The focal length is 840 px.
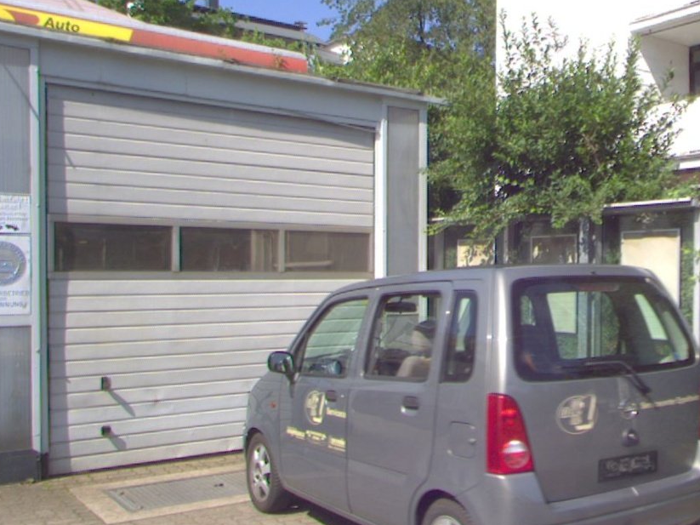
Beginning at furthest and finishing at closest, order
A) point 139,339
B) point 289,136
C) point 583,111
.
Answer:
point 289,136, point 139,339, point 583,111

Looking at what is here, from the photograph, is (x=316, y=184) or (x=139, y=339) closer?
(x=139, y=339)

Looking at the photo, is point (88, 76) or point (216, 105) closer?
point (88, 76)

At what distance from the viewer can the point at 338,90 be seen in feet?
27.3

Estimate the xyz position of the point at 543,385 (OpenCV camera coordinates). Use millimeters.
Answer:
(875, 537, 3675)

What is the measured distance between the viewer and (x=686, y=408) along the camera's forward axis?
4.04 m

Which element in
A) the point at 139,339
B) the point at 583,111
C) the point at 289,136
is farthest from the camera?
the point at 289,136

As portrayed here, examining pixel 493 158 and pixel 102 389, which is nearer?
pixel 102 389

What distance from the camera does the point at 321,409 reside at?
5056mm

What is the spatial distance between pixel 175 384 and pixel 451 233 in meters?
3.23

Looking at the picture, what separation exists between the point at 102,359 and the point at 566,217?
156 inches

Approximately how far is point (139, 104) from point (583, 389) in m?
4.98

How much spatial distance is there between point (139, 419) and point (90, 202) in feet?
5.87

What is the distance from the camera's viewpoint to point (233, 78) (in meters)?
7.84

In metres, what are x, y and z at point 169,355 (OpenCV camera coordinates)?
(-1.51, 0.78, 7.59)

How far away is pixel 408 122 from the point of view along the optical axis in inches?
344

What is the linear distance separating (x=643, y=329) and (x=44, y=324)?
472cm

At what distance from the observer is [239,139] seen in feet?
25.9

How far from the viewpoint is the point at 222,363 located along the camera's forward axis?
7.81 metres

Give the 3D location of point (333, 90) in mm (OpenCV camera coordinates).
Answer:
(-131, -1606, 8292)

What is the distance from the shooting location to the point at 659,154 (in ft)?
23.2

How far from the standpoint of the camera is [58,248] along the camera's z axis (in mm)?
7181

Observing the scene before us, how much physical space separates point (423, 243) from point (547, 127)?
2041 mm
